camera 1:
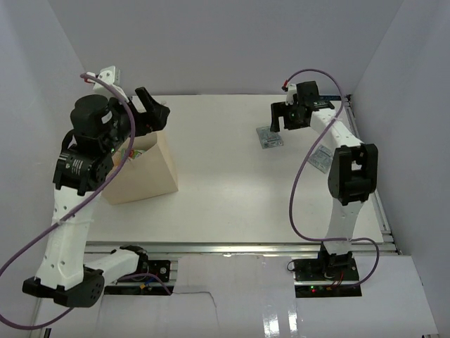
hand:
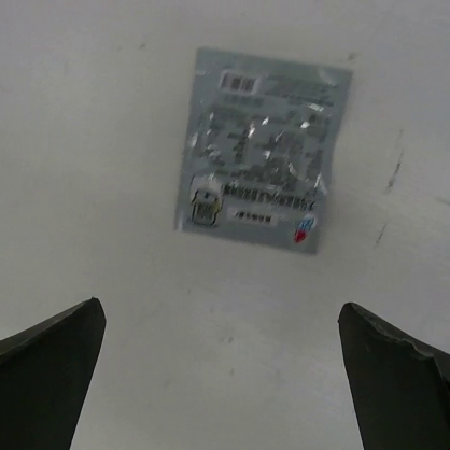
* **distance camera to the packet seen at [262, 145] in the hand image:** 24.5 cm.
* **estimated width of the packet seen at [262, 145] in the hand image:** 8.8 cm.
